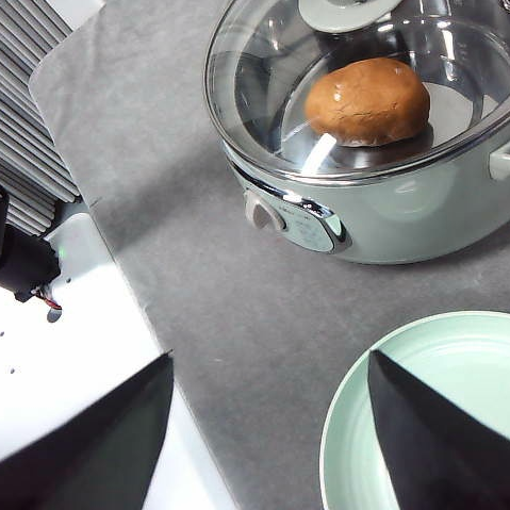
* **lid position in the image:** <474, 43>
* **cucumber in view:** No.
